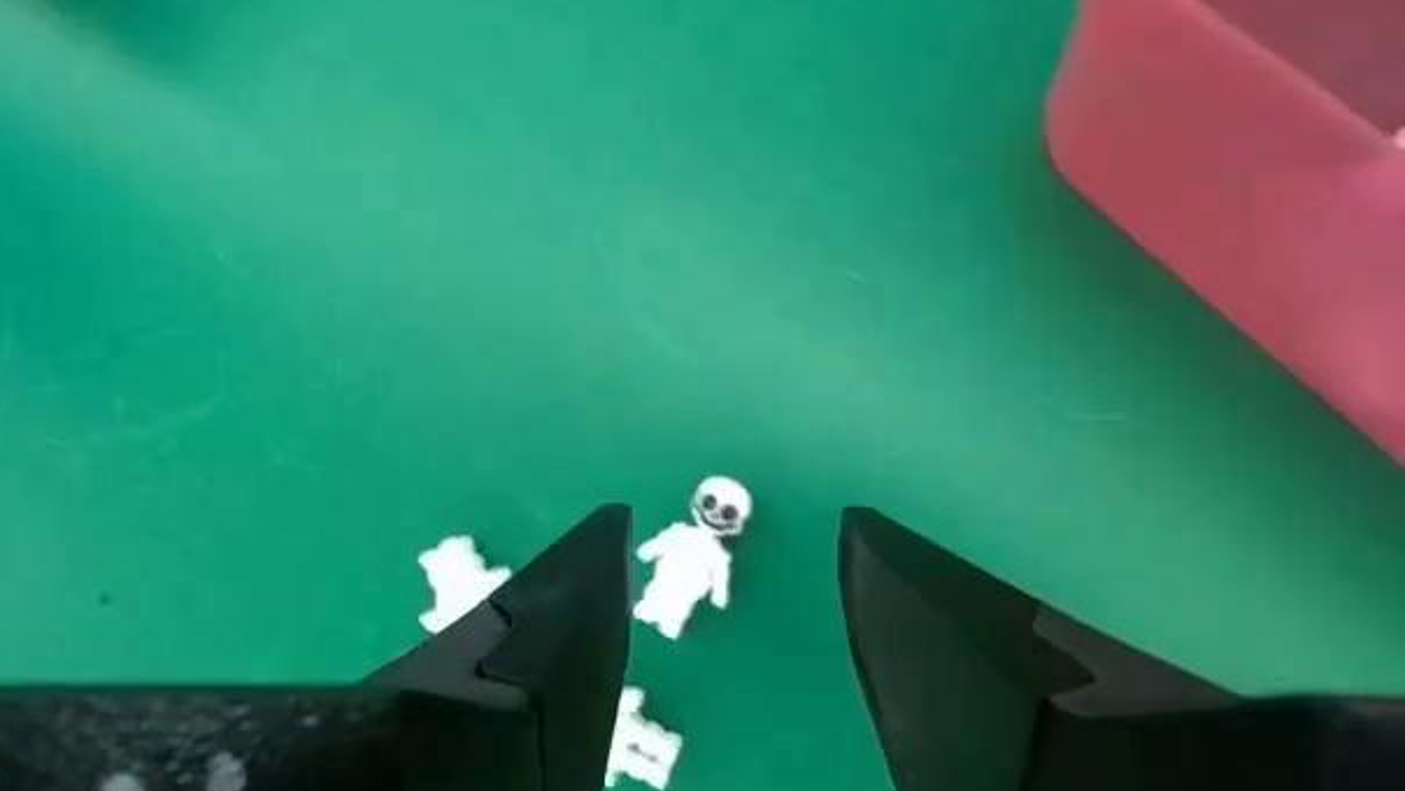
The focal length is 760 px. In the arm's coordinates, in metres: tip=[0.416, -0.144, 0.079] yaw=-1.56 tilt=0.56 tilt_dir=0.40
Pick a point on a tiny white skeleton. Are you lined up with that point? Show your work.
Tiny white skeleton: at (689, 557)
Going straight down, the gripper lands at: (775, 533)
Offset right in the image ≈ -0.018 m
Offset up in the image ≈ -0.005 m
Image right, in the arm's axes = (cos(yaw), sin(yaw)) = (cos(-1.56), sin(-1.56)) = (0.011, -1.000)
Image up, in the arm's axes = (-sin(yaw), cos(yaw)) = (1.000, 0.011)
Move = offset right × image right + offset up × image up = -0.018 × (0.011, -1.000) + (-0.005) × (1.000, 0.011) = (-0.005, 0.018) m
New position = tip + move = (0.416, -0.144) + (-0.005, 0.018) = (0.411, -0.126) m
Distance to move = √((-0.005)² + 0.018²) = 0.019 m
Lined up (within 0.02 m)? 0.019 < 0.02, so yes
